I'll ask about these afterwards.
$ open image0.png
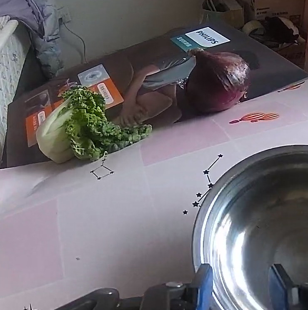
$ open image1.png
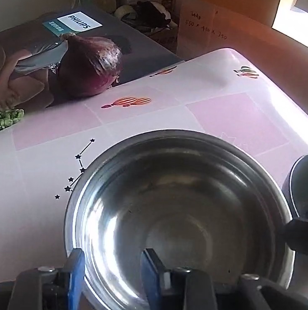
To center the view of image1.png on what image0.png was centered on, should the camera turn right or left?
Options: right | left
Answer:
left
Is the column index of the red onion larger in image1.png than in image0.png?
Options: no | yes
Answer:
no
